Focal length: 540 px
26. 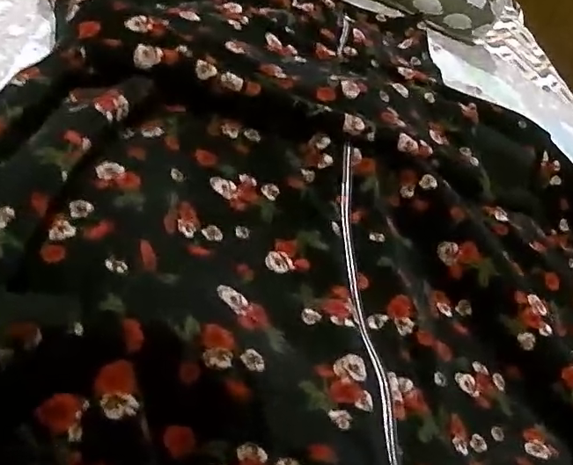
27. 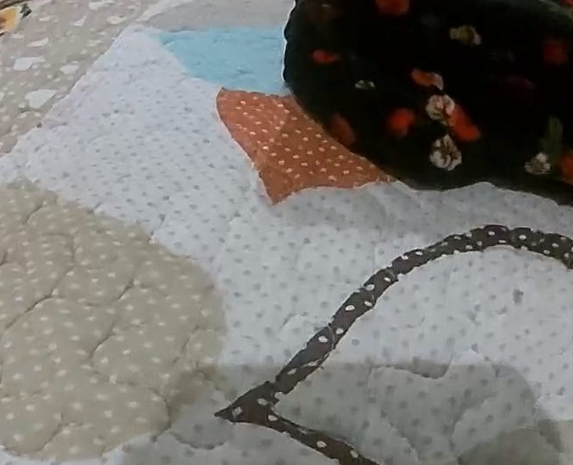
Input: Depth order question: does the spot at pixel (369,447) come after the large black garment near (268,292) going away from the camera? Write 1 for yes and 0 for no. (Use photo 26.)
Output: 0
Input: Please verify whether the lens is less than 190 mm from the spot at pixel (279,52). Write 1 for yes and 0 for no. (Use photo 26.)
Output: 0
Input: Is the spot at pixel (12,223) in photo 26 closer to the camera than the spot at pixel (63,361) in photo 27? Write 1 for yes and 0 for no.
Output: 0
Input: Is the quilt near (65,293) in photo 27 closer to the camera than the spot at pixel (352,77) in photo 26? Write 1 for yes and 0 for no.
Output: 1
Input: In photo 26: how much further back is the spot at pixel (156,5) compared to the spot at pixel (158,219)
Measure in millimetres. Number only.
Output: 114
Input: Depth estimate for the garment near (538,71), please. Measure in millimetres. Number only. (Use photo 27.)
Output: 174
